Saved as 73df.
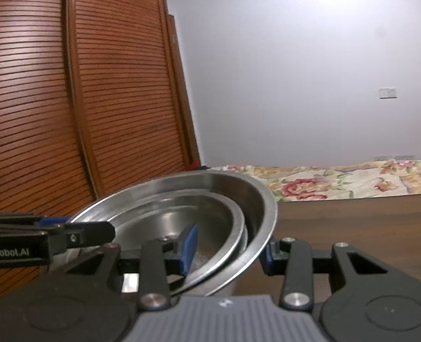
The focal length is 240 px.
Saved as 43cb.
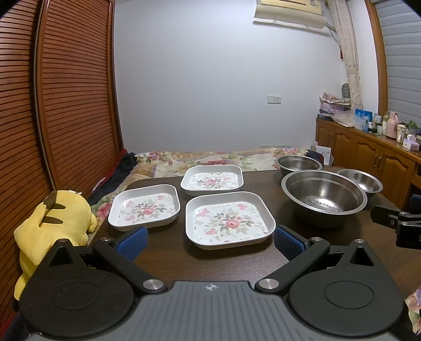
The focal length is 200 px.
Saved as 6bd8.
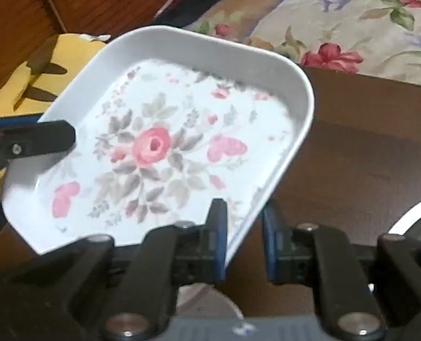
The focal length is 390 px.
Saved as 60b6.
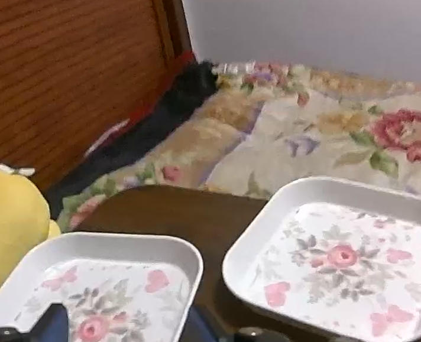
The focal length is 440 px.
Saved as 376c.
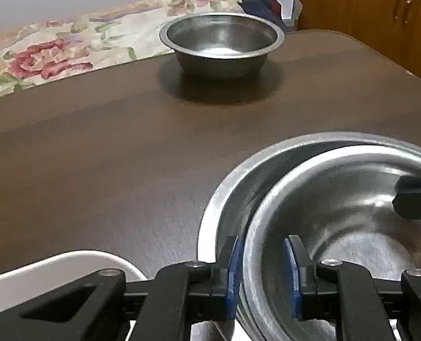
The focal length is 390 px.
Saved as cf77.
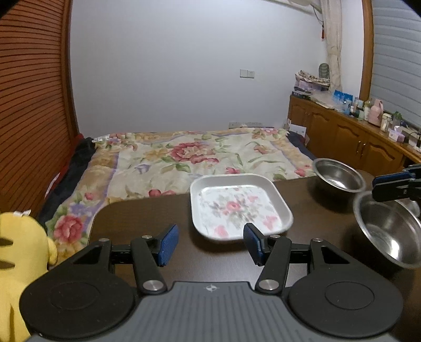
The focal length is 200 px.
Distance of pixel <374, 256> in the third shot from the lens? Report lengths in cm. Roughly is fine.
about 9 centimetres
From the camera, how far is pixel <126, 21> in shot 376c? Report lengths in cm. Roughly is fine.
about 127 centimetres
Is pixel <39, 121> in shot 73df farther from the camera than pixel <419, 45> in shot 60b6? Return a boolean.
false
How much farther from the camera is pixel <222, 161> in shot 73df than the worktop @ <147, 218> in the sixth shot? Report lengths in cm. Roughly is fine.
223 centimetres
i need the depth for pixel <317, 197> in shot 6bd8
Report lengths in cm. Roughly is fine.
about 32 centimetres
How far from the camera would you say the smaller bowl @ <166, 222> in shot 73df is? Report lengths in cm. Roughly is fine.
about 20 centimetres
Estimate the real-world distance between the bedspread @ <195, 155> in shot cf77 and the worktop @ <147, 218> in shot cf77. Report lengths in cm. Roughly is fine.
about 80 centimetres
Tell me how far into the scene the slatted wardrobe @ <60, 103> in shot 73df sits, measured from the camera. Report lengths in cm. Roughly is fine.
about 83 centimetres
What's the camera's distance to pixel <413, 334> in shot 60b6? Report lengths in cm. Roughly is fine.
about 23 centimetres
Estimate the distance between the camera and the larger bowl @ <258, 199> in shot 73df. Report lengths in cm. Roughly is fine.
about 15 centimetres
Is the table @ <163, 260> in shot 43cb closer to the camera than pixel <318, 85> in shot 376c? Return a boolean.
true
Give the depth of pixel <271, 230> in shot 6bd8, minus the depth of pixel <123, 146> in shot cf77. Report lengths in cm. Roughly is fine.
-97 centimetres
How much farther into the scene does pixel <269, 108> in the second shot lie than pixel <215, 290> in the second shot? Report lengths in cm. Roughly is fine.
about 205 centimetres
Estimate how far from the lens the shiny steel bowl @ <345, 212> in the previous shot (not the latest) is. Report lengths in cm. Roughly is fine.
about 20 centimetres
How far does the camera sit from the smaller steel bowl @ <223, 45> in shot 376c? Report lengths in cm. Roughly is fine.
about 44 centimetres
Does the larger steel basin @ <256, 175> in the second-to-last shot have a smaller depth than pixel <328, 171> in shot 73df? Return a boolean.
true
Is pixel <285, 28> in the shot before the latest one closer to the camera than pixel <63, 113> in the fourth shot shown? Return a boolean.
false
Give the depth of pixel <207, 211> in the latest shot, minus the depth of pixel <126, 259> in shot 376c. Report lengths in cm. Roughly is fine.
7 centimetres
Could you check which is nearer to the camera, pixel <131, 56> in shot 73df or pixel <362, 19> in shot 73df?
pixel <131, 56> in shot 73df
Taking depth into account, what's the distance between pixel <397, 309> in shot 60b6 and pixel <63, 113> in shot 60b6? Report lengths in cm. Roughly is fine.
about 85 centimetres
